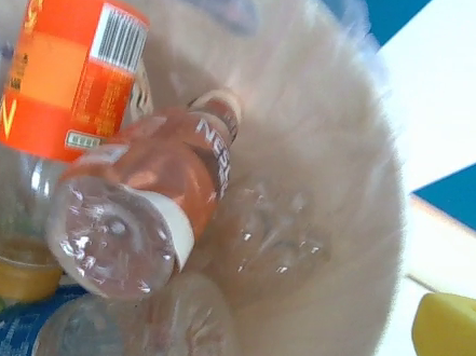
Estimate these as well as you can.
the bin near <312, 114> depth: 253 mm
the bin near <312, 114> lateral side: right
